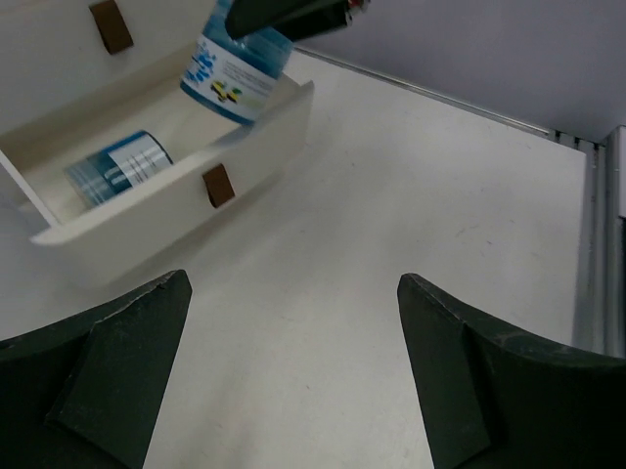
What's the range from the camera to the spot at (266,335)? Roughly is fine.
Answer:
381 millimetres
the spot at (77,21) or the spot at (105,449) nearer to camera
Answer:
the spot at (105,449)
How far away from the viewer does the spot at (551,234) sit? Roughly is fine.
Answer:
477 millimetres
Which has the larger distance to the camera, the drawer at (147,220) or the spot at (96,375)?
Answer:
the drawer at (147,220)
Say the depth of the spot at (101,133). Roughly is fine.
Answer:
384 millimetres
Depth to the spot at (607,354), please. Roughly is fine.
Answer:
398 millimetres
